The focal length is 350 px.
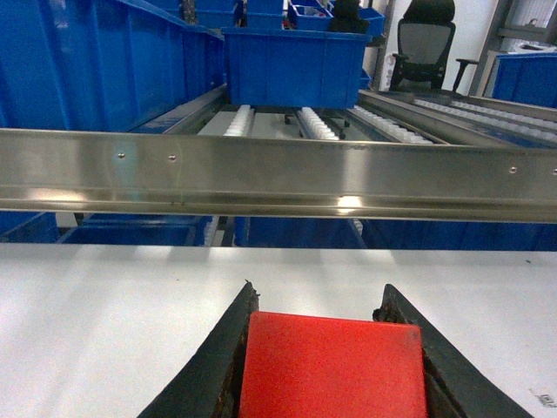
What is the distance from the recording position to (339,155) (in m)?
0.407

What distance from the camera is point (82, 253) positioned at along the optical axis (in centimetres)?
47.9

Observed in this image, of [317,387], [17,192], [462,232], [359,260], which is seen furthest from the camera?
[462,232]

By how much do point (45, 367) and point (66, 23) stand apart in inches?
13.50

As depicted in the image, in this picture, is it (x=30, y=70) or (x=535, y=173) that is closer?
(x=30, y=70)

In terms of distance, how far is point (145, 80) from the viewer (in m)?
0.530

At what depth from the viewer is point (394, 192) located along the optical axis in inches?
17.16

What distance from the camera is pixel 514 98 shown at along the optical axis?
3.863 feet

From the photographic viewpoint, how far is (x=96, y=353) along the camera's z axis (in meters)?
0.357

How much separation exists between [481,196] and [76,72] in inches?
19.54

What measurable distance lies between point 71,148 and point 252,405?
40.6 centimetres

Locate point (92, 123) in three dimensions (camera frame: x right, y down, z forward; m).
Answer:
(-0.223, -0.107, 0.395)

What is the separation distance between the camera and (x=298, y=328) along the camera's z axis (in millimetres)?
71

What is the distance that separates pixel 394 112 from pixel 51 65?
29.37 inches

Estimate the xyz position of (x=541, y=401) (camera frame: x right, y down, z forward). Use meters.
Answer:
(0.251, 0.184, 0.345)

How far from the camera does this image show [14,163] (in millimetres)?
383

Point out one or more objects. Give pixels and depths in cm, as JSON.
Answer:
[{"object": "magnetic block", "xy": [332, 367], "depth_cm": 6.6}]

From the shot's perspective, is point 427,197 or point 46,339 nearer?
point 46,339
